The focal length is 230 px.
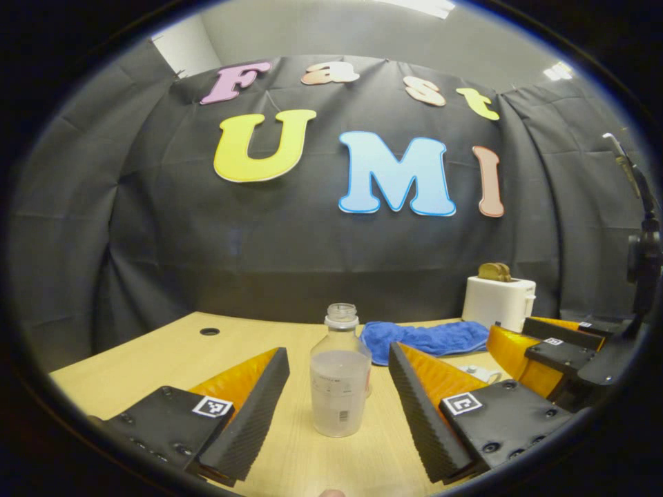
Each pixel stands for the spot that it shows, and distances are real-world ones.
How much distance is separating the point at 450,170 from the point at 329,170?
1.482 feet

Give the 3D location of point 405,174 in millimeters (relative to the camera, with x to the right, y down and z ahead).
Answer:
(251, -283, 680)

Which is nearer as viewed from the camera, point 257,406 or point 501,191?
point 257,406

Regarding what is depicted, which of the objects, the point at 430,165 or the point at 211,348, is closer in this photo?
the point at 211,348

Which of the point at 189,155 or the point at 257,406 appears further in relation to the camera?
the point at 189,155

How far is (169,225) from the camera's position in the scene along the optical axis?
2.097ft

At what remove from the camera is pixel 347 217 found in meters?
0.671

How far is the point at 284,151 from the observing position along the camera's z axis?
66.4cm

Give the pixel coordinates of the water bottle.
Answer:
(340, 378)

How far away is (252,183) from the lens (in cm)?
65.8

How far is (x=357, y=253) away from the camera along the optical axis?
671 millimetres

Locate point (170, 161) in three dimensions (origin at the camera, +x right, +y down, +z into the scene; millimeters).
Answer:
(-642, -395, 640)

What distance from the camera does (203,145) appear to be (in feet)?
2.130

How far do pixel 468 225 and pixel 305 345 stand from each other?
705mm

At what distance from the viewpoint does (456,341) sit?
1.415 ft

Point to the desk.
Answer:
[164, 359]

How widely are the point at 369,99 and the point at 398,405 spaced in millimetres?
1062

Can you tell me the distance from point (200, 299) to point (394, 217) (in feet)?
2.369

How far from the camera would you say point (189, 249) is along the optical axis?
2.114 feet
